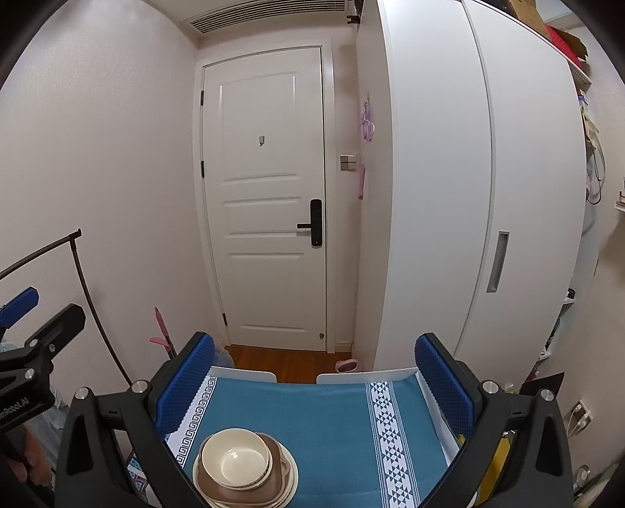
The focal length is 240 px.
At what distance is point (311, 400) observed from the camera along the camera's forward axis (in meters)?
0.505

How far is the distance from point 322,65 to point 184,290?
1.547m

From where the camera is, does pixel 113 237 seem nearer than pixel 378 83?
No

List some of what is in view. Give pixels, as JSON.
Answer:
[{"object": "cream bowl", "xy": [236, 457]}]

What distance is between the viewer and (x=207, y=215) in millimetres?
1414

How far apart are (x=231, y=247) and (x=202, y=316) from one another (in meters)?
0.505

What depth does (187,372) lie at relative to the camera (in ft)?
0.263

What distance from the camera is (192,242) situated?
4.455ft

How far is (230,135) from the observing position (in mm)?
1218

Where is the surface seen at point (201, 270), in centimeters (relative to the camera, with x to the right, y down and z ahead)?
(-74.1, 2.7, 147.4)

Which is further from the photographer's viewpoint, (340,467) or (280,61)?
(280,61)

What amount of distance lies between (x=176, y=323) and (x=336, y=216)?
110.9 centimetres

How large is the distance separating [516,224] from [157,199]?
151.6 cm

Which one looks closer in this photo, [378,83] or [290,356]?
[378,83]

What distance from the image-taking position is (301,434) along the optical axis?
1.380 feet

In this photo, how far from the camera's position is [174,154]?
3.541 feet

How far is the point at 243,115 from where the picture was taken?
1168mm

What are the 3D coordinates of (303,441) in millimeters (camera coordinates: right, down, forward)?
(-21, 366, 404)
